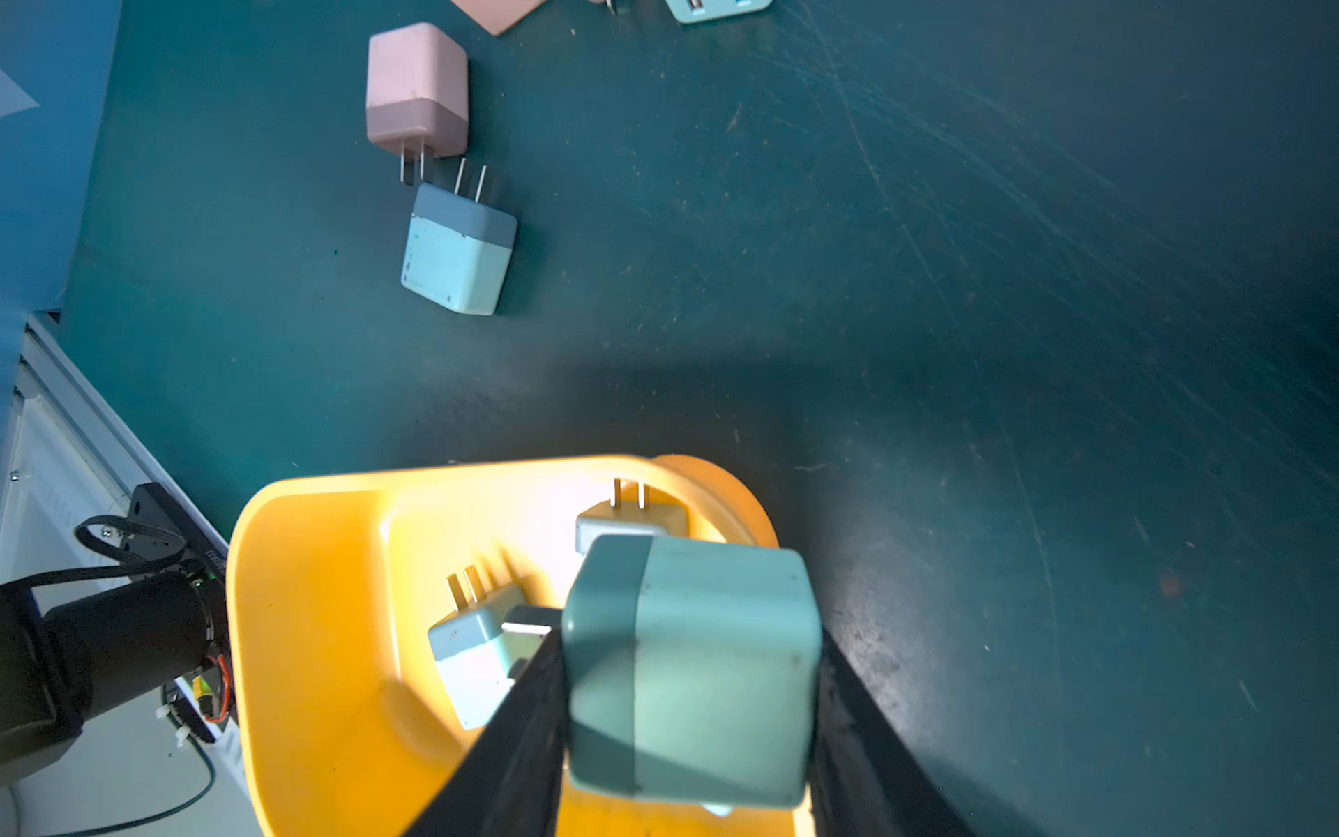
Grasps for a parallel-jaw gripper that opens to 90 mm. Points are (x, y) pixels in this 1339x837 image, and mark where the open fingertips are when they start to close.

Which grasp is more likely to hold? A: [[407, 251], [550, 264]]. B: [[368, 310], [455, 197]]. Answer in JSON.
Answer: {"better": "A", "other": "finger_hits_object"}

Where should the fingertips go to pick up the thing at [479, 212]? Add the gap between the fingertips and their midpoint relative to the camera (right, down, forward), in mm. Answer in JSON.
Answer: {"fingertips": [[425, 312], [527, 197]], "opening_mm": 77, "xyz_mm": [-93, -62, 224]}

